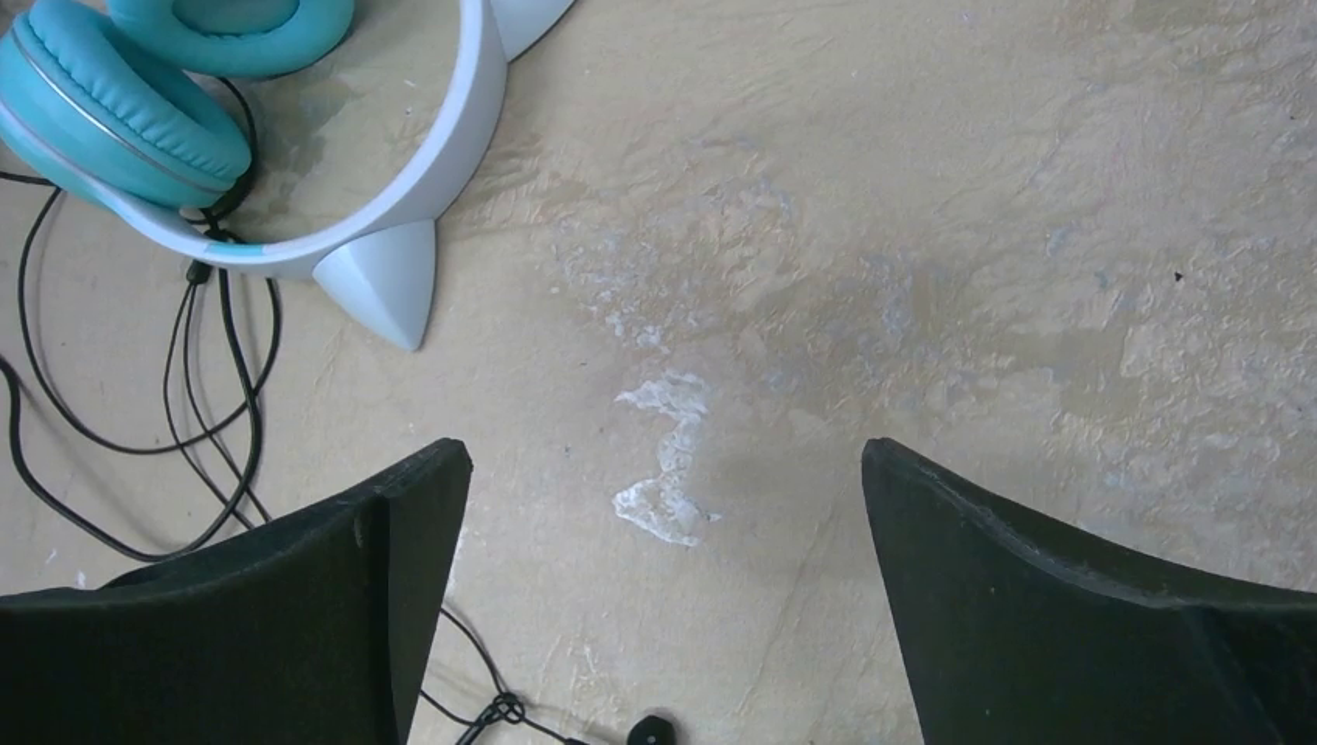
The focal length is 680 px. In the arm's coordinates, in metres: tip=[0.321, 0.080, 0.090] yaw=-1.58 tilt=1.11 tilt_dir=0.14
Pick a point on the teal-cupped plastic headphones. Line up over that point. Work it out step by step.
Teal-cupped plastic headphones: pixel (103, 97)
Going straight down, the gripper lands at: (737, 472)
Error right in the picture ~ -0.209 m
Error up in the picture ~ 0.132 m
Picture right, in the arm's axes = (cos(yaw), sin(yaw)) = (cos(-1.58), sin(-1.58)) = (-0.009, -1.000)
Picture up, in the arm's axes = (-sin(yaw), cos(yaw)) = (1.000, -0.009)
Move = error right * picture right + error up * picture up = -0.209 * (-0.009, -1.000) + 0.132 * (1.000, -0.009) = (0.134, 0.208) m
Target = tip + move = (0.321, 0.080) + (0.134, 0.208) = (0.455, 0.288) m
Length of the move = sqrt(0.134**2 + 0.208**2) = 0.247 m
Lined up before the move (within 0.02 m)? 0.247 >= 0.02, so no
